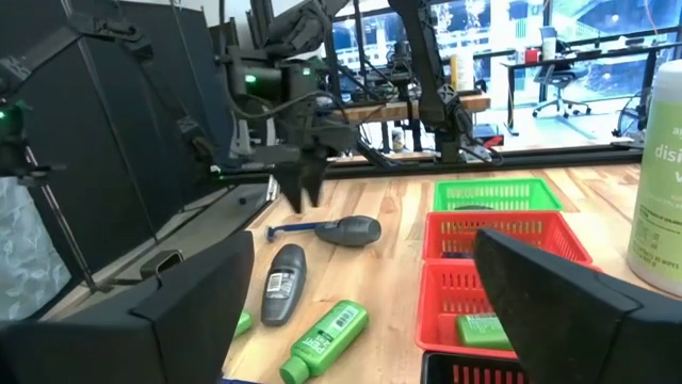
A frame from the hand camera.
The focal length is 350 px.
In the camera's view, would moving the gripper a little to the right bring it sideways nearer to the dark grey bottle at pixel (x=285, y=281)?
no
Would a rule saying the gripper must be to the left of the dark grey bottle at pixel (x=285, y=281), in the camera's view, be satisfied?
no
